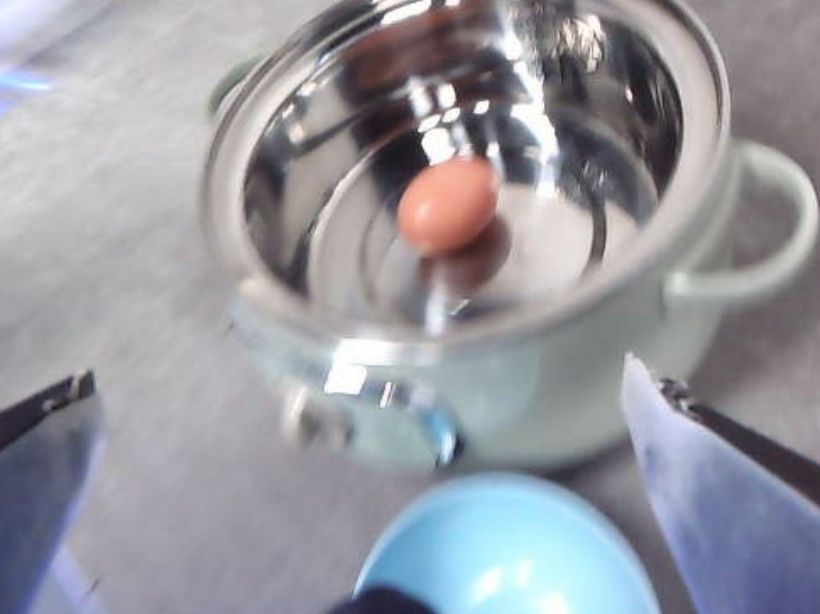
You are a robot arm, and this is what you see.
In the gripper's forward direction, the gap from the tips to the brown egg measures 245 millimetres.
Horizontally, the brown egg is offset from the gripper to the right.
